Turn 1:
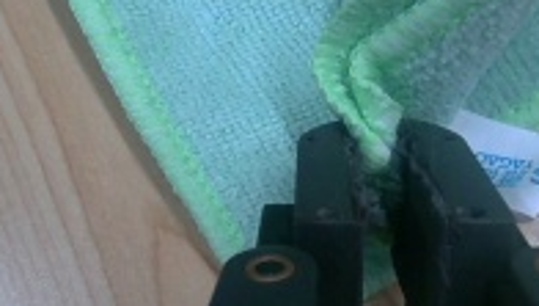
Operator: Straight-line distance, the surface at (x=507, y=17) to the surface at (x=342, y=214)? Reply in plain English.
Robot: The surface at (x=507, y=17) and the surface at (x=342, y=214) sit about 4.0 centimeters from each other.
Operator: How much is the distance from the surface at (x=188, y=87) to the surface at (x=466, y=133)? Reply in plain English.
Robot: Measured in 3D, the distance from the surface at (x=188, y=87) to the surface at (x=466, y=133) is 5.1 centimeters.
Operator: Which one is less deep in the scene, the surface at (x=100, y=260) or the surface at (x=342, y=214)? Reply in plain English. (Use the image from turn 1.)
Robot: Between the surface at (x=342, y=214) and the surface at (x=100, y=260), the nearer to the camera turns out to be the surface at (x=342, y=214).
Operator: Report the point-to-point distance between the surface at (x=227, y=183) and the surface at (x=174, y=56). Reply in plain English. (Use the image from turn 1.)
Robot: The 3D distance between the surface at (x=227, y=183) and the surface at (x=174, y=56) comes to 2.9 centimeters.
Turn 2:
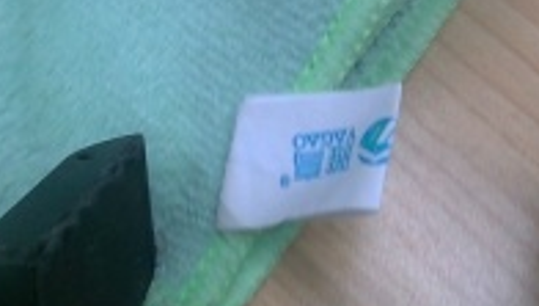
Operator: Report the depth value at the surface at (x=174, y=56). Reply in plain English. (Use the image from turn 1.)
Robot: The surface at (x=174, y=56) is at a depth of 11.6 centimeters.
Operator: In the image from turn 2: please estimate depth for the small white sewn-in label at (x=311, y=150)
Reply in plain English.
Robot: The camera sees the small white sewn-in label at (x=311, y=150) at a depth of 9.2 centimeters.
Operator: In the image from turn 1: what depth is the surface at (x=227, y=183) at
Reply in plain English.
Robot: The camera depth at the surface at (x=227, y=183) is 10.4 centimeters.
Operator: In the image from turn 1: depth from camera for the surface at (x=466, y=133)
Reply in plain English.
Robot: The distance from the camera to the surface at (x=466, y=133) is 9.5 centimeters.
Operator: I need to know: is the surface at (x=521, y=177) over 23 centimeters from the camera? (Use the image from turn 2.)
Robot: No.
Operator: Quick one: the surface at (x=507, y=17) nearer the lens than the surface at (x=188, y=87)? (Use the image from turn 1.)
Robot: Yes.
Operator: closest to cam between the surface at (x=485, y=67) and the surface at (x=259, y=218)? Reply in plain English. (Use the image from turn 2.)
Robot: Of the surface at (x=485, y=67) and the surface at (x=259, y=218), the shallower in depth is the surface at (x=259, y=218).
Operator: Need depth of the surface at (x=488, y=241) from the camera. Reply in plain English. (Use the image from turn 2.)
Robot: The surface at (x=488, y=241) sits 10.6 centimeters from the camera.
